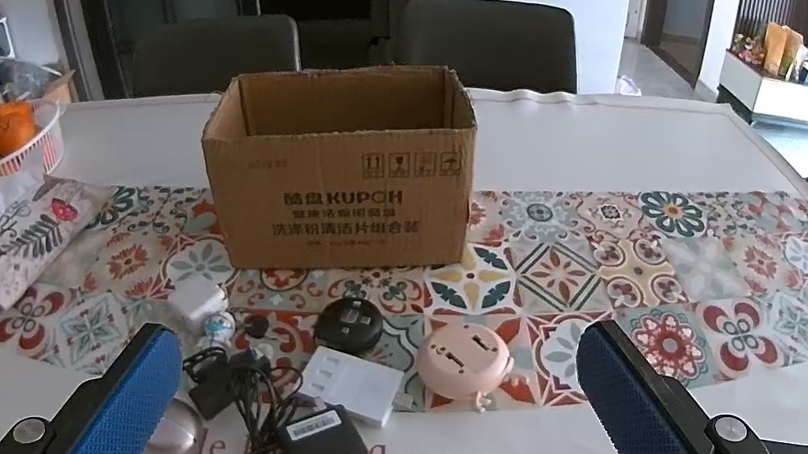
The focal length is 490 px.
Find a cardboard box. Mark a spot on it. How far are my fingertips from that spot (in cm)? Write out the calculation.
Where the fingertips would meet: at (381, 321), depth ≈ 12.9 cm
Cardboard box: at (328, 169), depth ≈ 39.7 cm
Ahead = object depth − fingertip depth = 39.7 − 12.9 = 26.8 cm
Right of the fingertips ≈ -4.1 cm
Down from the fingertips ≈ -5.1 cm
Distance = √(ahead² + right² + down²) = √(26.8² + (-4.1)² + (-5.1)²) = 27.6 cm
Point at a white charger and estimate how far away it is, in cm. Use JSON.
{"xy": [337, 379], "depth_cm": 35.6}
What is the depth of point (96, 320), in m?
0.419
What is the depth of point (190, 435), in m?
0.304
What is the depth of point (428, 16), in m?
0.954
